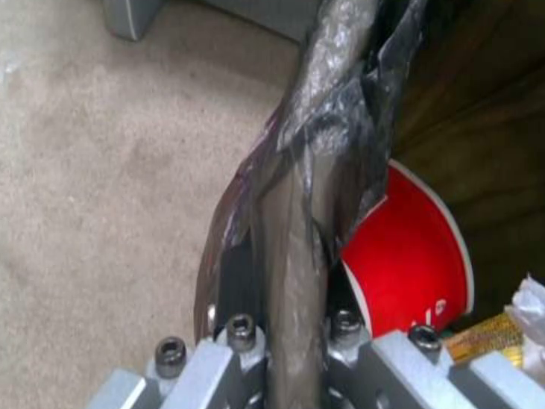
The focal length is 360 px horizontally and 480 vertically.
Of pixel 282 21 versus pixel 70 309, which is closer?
pixel 70 309

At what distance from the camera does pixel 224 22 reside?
695 mm

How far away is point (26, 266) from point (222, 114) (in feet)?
1.051

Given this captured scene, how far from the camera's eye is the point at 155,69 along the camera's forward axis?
60.4 cm

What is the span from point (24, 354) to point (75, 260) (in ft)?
0.313

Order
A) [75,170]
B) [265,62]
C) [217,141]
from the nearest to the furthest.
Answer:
1. [75,170]
2. [217,141]
3. [265,62]

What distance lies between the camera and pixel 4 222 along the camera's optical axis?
42.4cm

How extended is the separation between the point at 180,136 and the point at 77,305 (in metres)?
0.239

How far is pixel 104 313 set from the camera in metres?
0.395

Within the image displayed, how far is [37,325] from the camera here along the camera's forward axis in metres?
0.374

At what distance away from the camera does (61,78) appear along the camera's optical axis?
1.830 feet

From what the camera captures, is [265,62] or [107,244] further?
[265,62]

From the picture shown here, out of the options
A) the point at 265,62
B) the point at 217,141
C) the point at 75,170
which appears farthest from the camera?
the point at 265,62

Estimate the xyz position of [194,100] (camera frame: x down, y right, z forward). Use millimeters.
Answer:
(-126, -127, 585)

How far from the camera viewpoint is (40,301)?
387 mm

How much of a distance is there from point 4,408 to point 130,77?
1.321 feet

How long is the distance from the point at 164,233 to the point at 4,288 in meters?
0.189

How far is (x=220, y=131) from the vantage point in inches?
22.09

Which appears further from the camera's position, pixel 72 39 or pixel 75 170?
pixel 72 39

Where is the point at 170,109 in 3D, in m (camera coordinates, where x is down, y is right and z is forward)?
(-0.113, -0.162, 0.565)

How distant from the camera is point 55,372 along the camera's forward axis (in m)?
0.355

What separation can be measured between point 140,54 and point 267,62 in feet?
0.731

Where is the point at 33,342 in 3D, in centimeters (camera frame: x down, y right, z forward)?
(11.2, -26.0, 36.5)
